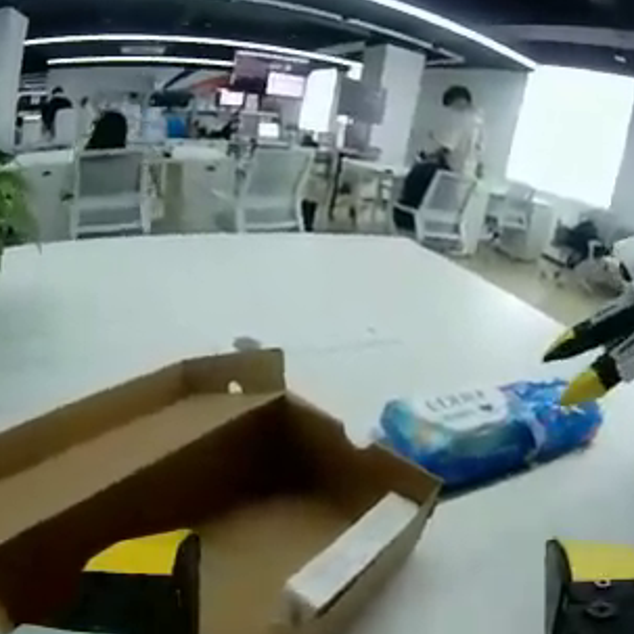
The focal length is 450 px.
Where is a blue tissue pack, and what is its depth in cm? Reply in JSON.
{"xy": [471, 436], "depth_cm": 40.6}
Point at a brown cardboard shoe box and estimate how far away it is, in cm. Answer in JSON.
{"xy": [304, 517], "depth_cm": 35.8}
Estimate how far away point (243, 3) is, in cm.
415.9
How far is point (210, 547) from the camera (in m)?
0.311
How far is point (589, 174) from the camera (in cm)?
464.8
